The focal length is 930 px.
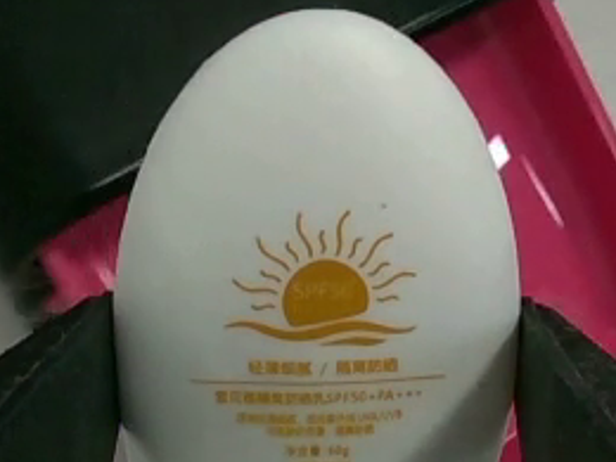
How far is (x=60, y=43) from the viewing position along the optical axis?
9.06 inches

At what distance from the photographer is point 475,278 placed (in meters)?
0.129

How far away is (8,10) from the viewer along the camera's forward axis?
0.231m

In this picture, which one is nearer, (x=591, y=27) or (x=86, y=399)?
(x=86, y=399)

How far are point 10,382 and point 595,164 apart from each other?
0.241 m

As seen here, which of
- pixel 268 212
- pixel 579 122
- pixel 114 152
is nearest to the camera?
pixel 268 212

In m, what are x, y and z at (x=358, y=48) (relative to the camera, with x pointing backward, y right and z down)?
(-0.130, 0.007, -0.026)

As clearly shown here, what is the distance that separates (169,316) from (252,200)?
0.066ft

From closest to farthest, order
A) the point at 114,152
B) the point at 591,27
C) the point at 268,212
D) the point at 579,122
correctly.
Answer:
the point at 268,212, the point at 114,152, the point at 579,122, the point at 591,27

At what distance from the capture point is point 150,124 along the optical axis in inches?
8.99

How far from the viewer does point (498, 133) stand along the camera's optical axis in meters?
0.313

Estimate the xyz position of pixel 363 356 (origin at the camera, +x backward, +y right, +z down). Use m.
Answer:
(-0.125, 0.008, 0.017)

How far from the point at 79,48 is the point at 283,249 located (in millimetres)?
127

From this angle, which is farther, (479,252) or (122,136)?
(122,136)

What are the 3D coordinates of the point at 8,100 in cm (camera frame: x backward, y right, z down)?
(-22.9, -7.3, -3.2)

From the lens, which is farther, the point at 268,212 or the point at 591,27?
the point at 591,27

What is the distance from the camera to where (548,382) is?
11.8cm

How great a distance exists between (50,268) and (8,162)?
2.9 centimetres

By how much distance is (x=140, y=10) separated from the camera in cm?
23.5

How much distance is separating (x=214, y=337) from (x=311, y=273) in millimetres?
16

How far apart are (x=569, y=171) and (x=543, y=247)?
0.091ft

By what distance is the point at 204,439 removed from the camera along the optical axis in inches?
5.16

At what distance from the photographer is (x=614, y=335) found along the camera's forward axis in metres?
0.322
